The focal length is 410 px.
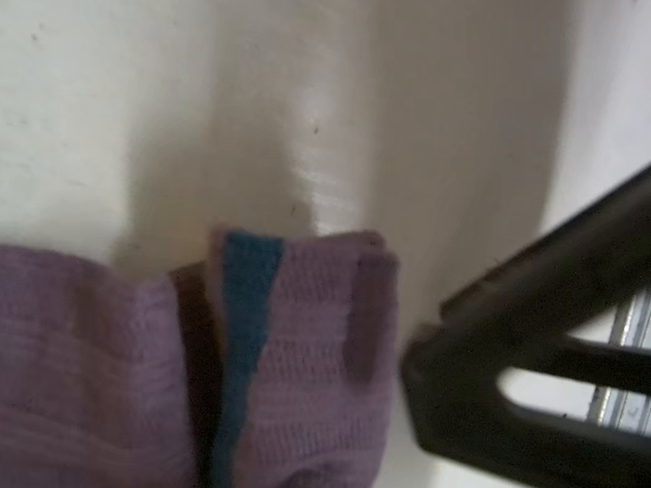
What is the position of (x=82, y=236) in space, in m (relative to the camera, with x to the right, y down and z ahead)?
(-0.046, -0.001, 0.078)

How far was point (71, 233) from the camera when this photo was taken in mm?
77

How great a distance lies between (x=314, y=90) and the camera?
0.10m

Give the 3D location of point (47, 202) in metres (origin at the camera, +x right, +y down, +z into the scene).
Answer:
(-0.050, -0.007, 0.074)

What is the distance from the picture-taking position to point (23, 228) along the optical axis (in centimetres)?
7.3

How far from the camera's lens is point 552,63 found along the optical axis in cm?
14.0

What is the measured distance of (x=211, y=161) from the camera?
0.291ft

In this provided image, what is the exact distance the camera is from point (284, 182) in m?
0.10

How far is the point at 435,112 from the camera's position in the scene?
117 millimetres

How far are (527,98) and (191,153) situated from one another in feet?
0.35

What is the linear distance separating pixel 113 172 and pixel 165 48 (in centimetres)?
2.4

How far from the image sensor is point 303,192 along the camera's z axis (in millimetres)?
100

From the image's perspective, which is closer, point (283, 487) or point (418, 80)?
point (283, 487)

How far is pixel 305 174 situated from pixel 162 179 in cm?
3.2

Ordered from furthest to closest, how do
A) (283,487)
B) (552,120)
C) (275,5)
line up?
(552,120) > (275,5) > (283,487)

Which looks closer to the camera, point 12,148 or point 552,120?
point 12,148

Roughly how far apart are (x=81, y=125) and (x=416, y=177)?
8.1 centimetres

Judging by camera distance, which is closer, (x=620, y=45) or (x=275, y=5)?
(x=275, y=5)

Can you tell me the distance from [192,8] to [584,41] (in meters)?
0.13

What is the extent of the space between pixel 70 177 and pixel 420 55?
0.09m

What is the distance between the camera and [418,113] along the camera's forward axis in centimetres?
11.4

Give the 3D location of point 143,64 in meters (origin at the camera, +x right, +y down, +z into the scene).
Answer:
(-0.034, -0.031, 0.080)

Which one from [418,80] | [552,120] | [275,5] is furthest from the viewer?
[552,120]
